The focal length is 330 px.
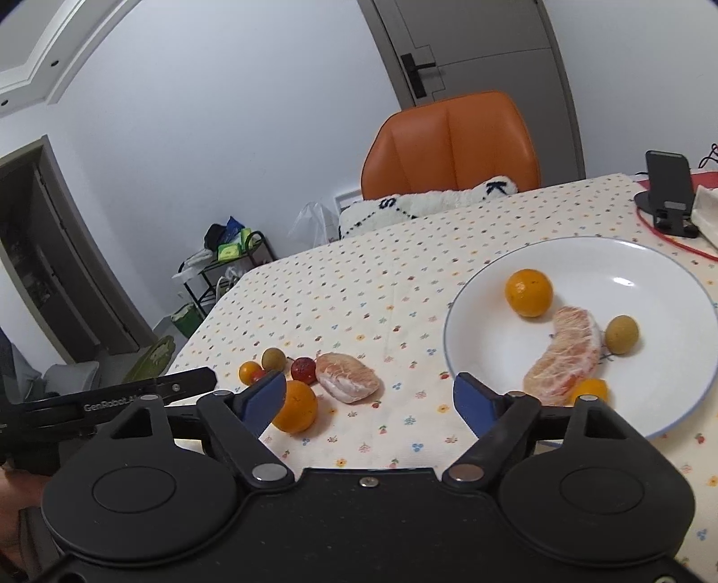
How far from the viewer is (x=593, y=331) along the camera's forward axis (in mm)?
188

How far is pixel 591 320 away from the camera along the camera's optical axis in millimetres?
197

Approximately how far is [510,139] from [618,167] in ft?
3.006

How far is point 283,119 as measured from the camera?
5.067ft

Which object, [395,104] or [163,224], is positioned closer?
[395,104]

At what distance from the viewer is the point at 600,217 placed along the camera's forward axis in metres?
0.337

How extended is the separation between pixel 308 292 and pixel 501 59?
1.541m

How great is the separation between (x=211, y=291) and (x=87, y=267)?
126.5 cm

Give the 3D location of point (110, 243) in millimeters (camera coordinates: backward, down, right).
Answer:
(-2067, -428, -2076)

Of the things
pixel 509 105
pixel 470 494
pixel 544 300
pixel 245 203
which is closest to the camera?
pixel 470 494

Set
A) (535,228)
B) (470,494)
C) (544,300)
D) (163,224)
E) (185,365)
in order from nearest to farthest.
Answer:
(470,494)
(544,300)
(535,228)
(185,365)
(163,224)

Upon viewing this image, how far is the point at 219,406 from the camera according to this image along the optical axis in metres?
0.083

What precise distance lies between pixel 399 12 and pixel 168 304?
102.45 inches

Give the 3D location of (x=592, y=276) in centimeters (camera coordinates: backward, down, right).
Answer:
(-24.2, -1.8, 19.1)

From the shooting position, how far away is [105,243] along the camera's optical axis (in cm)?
203.4

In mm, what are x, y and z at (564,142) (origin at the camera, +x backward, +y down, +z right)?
(-1387, -798, 1005)

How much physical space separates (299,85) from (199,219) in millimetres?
1066

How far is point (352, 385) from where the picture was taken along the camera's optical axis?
24.7 centimetres

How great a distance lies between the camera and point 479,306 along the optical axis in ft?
0.839

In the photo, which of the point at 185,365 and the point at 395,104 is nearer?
the point at 185,365

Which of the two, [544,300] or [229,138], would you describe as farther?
[229,138]

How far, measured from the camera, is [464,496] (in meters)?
0.050

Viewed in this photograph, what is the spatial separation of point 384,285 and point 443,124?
57.4cm
